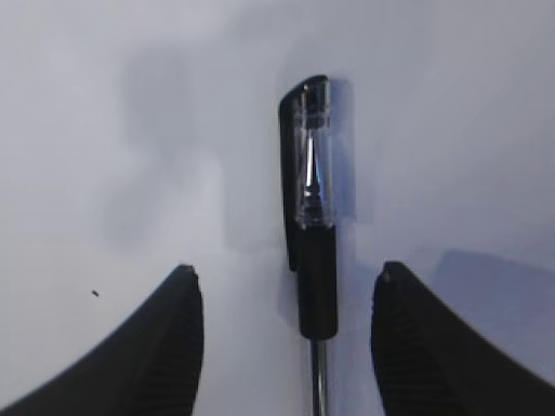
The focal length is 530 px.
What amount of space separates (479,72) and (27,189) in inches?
4.90

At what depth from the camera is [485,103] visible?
12.3 centimetres

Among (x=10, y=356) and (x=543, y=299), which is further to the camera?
(x=10, y=356)

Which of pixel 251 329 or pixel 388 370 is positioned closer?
pixel 388 370

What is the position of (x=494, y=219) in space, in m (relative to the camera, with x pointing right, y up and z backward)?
(0.053, -0.003, -0.131)

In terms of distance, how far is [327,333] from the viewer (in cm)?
13.9

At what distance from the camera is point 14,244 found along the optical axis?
15.9 cm

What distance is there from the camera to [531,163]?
125 mm

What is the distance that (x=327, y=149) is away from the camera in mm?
130

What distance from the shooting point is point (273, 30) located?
12.7cm

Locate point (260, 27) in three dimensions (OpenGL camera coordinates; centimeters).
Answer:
(-0.4, 4.4, -12.7)

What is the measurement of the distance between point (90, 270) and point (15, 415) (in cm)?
9.1

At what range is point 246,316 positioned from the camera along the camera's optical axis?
152mm

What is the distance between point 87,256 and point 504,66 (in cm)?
12.2

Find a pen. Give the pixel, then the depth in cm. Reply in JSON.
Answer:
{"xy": [312, 210], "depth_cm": 13.1}

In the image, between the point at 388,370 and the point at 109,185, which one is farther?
the point at 109,185

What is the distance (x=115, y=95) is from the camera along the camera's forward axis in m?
0.14

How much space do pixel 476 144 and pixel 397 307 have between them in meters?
0.05
